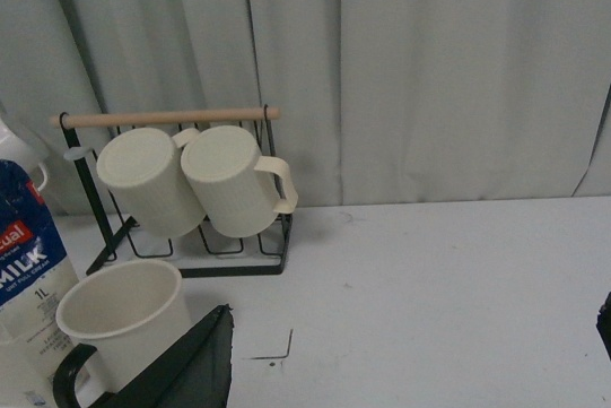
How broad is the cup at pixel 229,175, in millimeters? 85mm
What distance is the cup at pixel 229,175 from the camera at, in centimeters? 41.6cm
